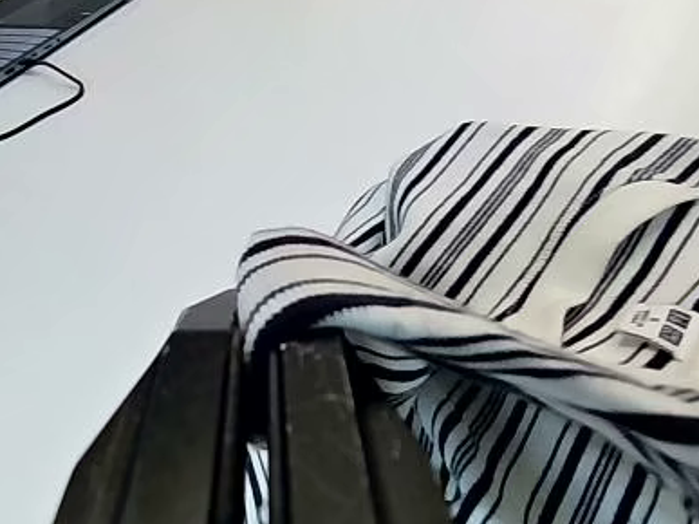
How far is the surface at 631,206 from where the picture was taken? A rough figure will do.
Roughly 24 centimetres.

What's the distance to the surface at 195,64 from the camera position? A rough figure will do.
Roughly 49 centimetres.

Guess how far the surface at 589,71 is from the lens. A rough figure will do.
Roughly 36 centimetres.

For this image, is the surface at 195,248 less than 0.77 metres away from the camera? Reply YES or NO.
YES.

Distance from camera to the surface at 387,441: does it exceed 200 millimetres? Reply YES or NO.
NO.

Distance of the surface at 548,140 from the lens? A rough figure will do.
Roughly 29 centimetres.

